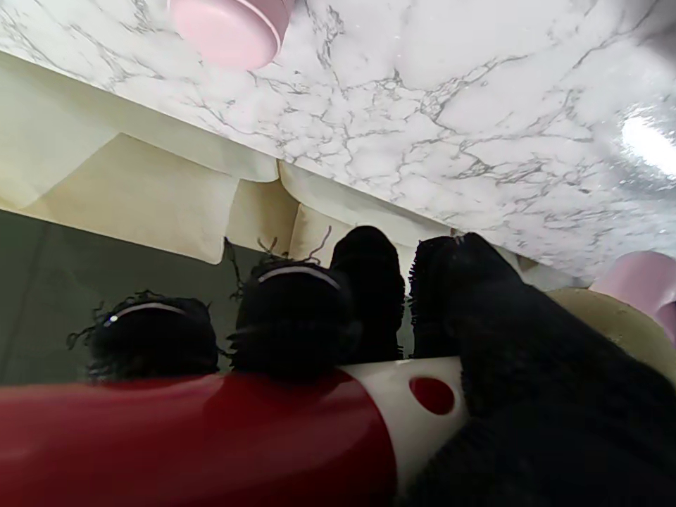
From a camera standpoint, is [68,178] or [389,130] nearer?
[389,130]

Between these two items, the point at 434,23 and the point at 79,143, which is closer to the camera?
the point at 434,23

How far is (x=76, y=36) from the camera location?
1.119 feet

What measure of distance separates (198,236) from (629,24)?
57.2 cm

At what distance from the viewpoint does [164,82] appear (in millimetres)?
391

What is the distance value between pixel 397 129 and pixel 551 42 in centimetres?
17.1

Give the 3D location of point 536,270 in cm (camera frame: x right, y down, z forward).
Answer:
(59.1, 5.2, 112.4)

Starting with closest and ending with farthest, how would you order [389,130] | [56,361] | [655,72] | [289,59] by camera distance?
[655,72] < [289,59] < [389,130] < [56,361]

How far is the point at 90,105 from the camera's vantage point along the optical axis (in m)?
0.50

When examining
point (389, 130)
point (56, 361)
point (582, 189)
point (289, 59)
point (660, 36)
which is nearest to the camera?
point (660, 36)

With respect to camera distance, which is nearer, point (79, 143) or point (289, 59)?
point (289, 59)

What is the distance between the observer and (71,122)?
1.644 feet

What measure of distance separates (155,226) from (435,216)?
1.473 feet

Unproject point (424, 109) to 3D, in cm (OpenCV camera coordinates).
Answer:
(7.5, -12.3, 32.8)

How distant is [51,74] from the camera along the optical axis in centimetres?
47.4

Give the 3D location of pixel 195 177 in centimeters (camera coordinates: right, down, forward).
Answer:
(-22.2, -11.8, 61.2)

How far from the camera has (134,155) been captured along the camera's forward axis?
1.833ft

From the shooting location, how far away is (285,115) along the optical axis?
0.41m

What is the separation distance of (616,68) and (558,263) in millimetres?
663

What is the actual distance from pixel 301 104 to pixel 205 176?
30.4cm

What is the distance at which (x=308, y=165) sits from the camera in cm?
55.0

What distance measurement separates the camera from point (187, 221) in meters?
0.61

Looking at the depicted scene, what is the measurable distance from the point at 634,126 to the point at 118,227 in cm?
59.7
